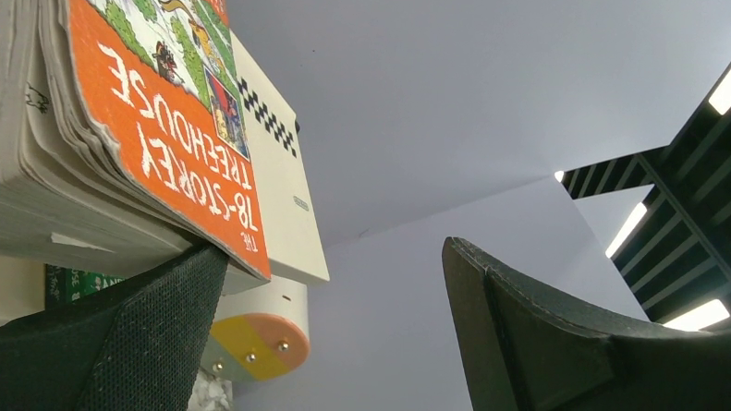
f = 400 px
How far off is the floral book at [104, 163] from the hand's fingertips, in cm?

8.2 centimeters.

